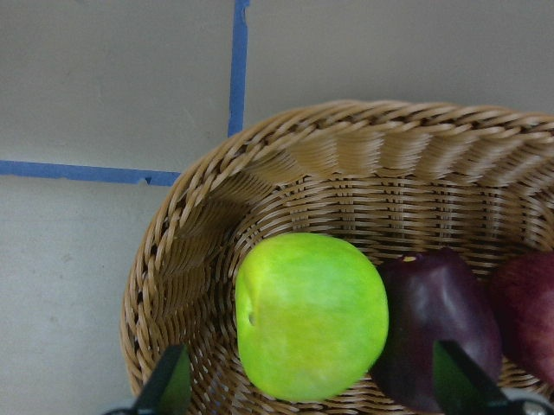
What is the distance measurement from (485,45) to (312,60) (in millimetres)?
117

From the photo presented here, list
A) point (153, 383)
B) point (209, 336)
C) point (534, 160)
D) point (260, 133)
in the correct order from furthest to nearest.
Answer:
point (209, 336), point (534, 160), point (260, 133), point (153, 383)

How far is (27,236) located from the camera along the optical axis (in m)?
0.276

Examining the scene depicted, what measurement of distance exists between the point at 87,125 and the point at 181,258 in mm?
122

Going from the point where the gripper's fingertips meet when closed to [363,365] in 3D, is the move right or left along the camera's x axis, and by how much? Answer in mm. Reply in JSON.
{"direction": "right", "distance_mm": 30}

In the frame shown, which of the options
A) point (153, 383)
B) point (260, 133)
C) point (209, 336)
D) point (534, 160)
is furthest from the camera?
point (209, 336)

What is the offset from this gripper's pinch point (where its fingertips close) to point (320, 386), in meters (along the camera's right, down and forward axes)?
(0.008, 0.028, 0.035)

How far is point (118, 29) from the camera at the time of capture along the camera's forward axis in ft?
0.871

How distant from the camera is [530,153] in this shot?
0.217 meters

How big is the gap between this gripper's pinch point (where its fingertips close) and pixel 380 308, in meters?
0.060

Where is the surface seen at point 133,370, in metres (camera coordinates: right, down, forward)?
(-0.078, 0.088, 0.211)

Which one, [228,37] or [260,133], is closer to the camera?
[260,133]

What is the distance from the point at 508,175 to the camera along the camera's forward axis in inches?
9.63

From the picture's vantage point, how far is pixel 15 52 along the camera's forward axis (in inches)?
10.46

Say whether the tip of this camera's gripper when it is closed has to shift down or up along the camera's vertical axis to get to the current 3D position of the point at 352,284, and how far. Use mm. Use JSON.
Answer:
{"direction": "up", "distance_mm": 21}

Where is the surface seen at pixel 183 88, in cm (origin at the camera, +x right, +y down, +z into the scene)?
(-6.7, -7.8, 26.9)

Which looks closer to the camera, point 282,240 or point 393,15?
point 282,240

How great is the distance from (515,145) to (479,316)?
0.092 meters

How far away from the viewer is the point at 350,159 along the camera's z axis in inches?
9.41

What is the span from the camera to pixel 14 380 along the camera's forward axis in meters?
0.284

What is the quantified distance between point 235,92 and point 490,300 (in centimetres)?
21.4

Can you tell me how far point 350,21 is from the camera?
26.8 centimetres

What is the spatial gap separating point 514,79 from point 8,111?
345mm

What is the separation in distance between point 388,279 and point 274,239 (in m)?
0.071

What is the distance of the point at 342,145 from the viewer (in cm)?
22.0

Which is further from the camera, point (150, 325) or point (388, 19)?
point (388, 19)

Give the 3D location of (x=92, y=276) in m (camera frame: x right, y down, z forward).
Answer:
(-0.132, 0.050, 0.278)
